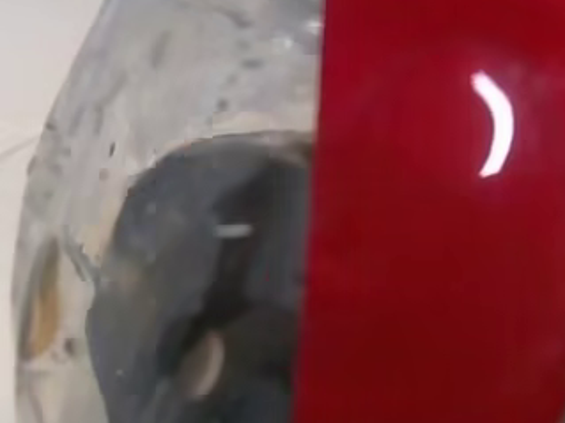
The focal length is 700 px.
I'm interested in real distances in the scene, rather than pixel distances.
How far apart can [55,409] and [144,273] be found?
3.9 centimetres

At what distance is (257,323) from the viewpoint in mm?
69

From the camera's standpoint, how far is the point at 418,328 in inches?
2.68

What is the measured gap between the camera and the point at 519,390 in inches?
2.78

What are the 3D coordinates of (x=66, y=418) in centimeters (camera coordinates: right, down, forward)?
(-3.2, 3.1, 10.2)

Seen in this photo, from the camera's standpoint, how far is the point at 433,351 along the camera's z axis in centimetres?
6.8

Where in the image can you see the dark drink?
(199, 415)

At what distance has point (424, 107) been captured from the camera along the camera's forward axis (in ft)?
0.305

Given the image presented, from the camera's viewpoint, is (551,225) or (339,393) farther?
(551,225)

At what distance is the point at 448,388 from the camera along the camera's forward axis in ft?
0.223

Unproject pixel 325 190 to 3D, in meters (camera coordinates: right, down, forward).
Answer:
(0.005, -0.002, 0.076)

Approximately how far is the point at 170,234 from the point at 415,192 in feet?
0.095

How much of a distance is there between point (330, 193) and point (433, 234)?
0.042 feet

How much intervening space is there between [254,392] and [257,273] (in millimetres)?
12

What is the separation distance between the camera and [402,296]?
6.9 cm

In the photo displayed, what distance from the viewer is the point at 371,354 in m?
0.067
